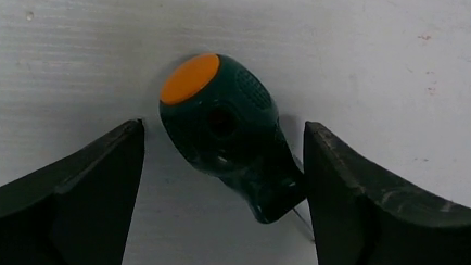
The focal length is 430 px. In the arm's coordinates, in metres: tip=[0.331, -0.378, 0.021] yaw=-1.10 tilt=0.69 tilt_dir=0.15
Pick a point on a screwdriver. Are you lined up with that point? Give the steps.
Screwdriver: at (212, 106)
Spot straight below the gripper: (220, 131)
Gap right in the picture ≈ -0.007 m
Gap up in the picture ≈ 0.016 m
Picture right, in the arm's axes = (cos(yaw), sin(yaw)) = (cos(-1.10), sin(-1.10)) = (0.454, -0.891)
Picture up, in the arm's axes = (-sin(yaw), cos(yaw)) = (0.891, 0.454)
Move = gap right × picture right + gap up × picture up = -0.007 × (0.454, -0.891) + 0.016 × (0.891, 0.454) = (0.011, 0.014) m
Target = tip + move = (0.331, -0.378) + (0.011, 0.014) = (0.342, -0.364) m
Length of the move = √(0.011² + 0.014²) = 0.018 m
Lined up (within 0.02 m)? 0.018 < 0.02, so yes
